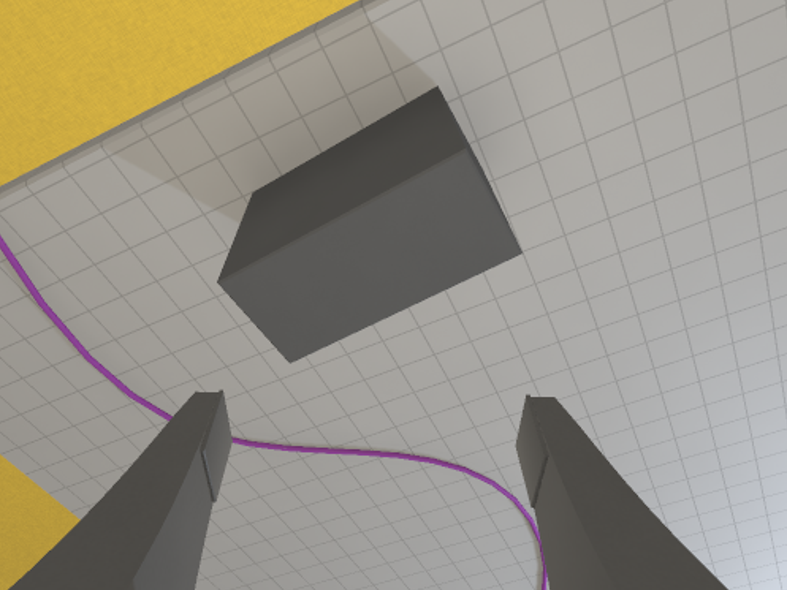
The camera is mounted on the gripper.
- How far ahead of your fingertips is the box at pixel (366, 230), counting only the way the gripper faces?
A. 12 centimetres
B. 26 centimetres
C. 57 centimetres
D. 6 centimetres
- D
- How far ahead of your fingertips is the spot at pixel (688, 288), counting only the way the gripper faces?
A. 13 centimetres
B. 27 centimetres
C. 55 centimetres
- A
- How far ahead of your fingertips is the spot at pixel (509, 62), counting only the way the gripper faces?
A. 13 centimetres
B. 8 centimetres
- A
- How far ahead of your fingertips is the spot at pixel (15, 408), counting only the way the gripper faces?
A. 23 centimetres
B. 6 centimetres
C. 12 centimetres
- C
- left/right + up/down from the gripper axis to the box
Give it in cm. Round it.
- Left: 0 centimetres / up: 2 centimetres
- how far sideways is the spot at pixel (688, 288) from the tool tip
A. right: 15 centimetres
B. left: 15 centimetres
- A
